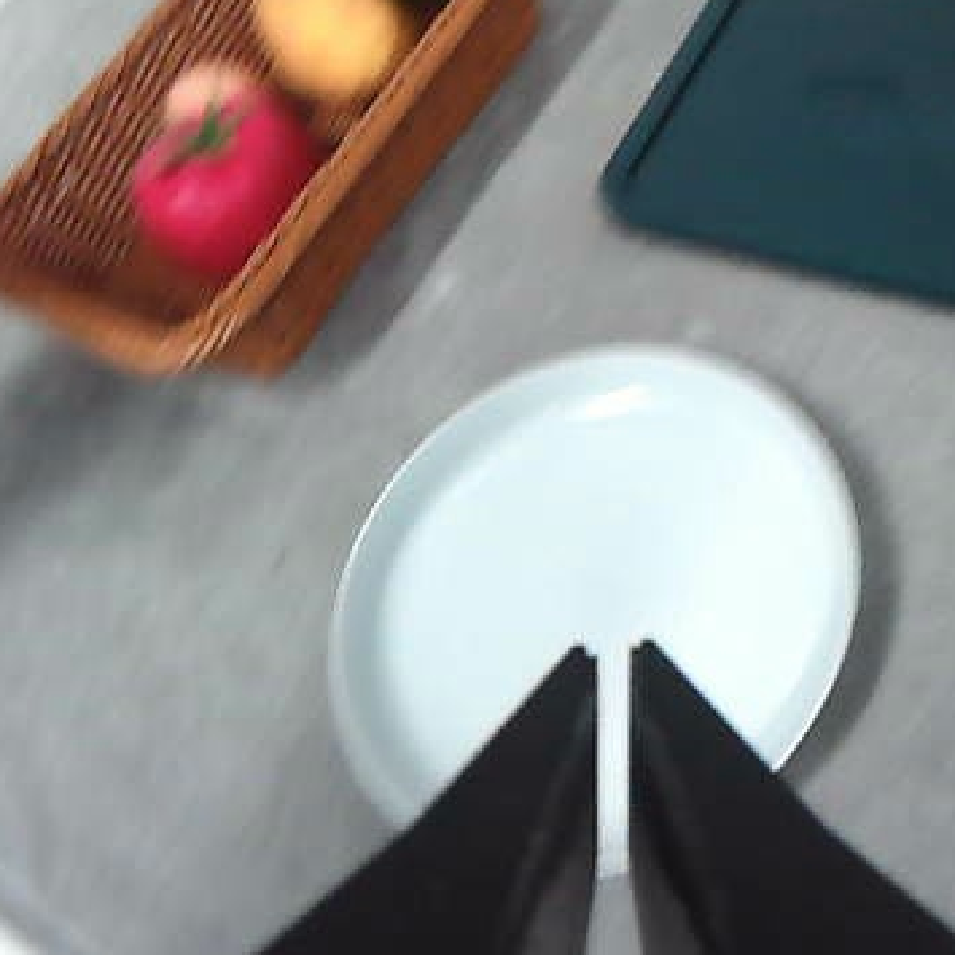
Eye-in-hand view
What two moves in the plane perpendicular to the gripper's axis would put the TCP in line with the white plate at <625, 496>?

Right by 0.006 meters, then down by 0.118 meters.

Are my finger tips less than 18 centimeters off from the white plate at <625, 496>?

No.

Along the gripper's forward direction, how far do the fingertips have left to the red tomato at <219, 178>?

Around 0.398 meters.

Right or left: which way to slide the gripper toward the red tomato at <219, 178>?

Left.

